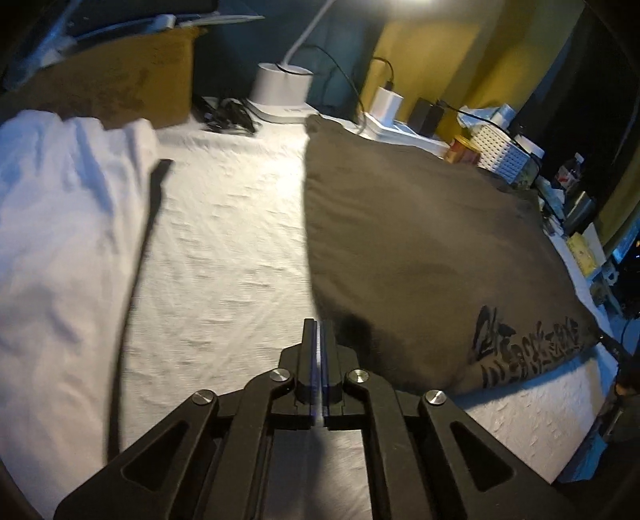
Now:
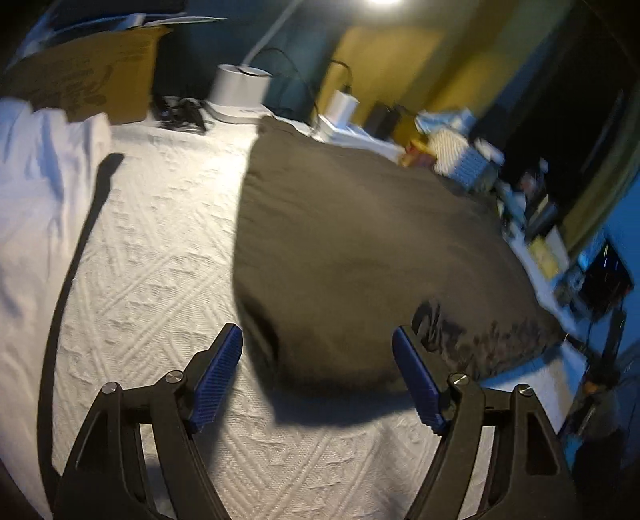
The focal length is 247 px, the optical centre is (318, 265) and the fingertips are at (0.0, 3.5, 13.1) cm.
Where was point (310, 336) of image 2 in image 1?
[393, 342]
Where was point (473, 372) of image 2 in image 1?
[522, 372]
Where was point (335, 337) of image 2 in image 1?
[414, 342]
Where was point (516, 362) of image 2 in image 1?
[557, 362]
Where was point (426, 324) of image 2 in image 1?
[485, 327]
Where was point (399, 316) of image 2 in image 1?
[464, 320]
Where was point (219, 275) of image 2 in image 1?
[296, 287]
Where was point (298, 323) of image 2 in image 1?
[380, 329]
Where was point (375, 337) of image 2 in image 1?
[446, 340]
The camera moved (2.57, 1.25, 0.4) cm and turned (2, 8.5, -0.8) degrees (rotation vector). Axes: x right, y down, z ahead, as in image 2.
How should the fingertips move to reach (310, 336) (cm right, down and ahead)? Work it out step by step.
In image 1: (393, 342)
Lens distortion: too large to triangulate
Depth ≈ 13.4 cm
Right of the camera ≈ -0.4 cm
Down from the camera ≈ 4.0 cm
Offset = (right, down, depth) − fingertips = (-0.4, 4.0, 13.4) − (0.0, 3.5, 13.1) = (-0.4, 0.5, 0.3) cm
Between the fingers? yes
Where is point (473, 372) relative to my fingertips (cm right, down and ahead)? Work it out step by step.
In image 1: (522, 372)
Lens distortion: too large to triangulate
Depth ≈ 16.2 cm
Right of the camera ≈ 13.0 cm
Down from the camera ≈ 9.0 cm
Offset = (right, down, depth) − fingertips = (13.0, 9.0, 16.2) − (0.0, 3.5, 13.1) = (13.0, 5.5, 3.1) cm
Between the fingers? no
